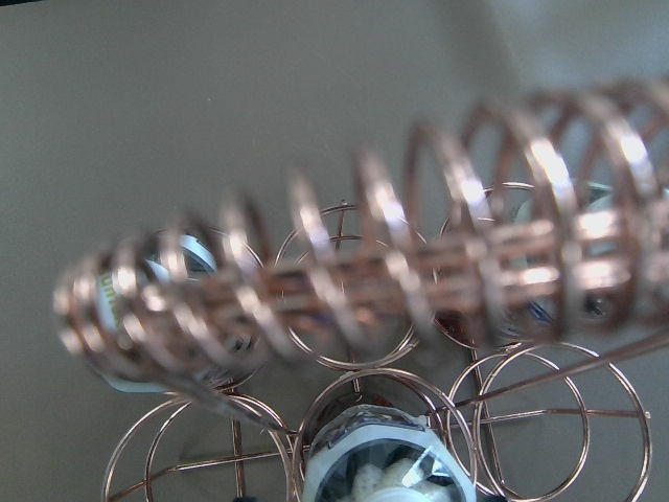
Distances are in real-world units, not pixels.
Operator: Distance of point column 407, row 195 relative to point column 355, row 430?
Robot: Straight line: 8.5 in.
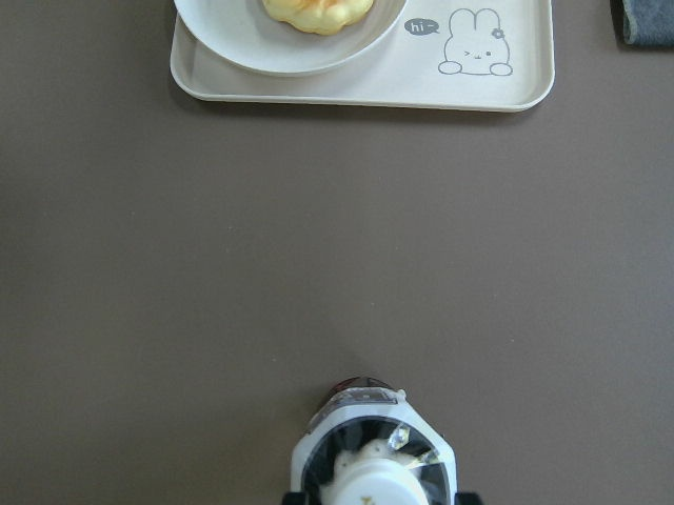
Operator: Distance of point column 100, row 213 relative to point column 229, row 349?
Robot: Straight line: 5.9 in.
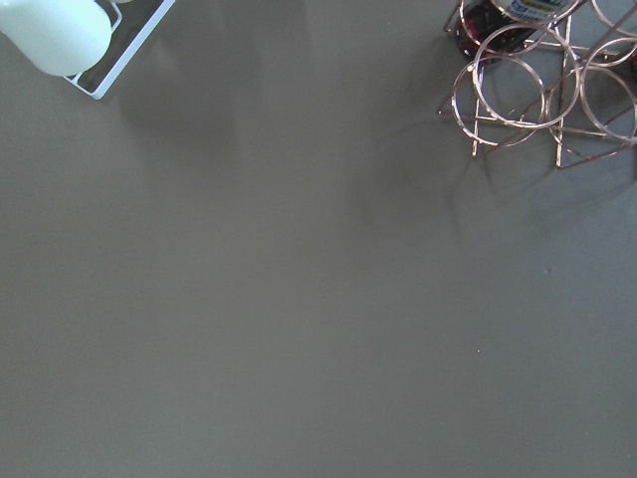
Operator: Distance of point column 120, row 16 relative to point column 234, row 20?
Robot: Straight line: 4.5 in.
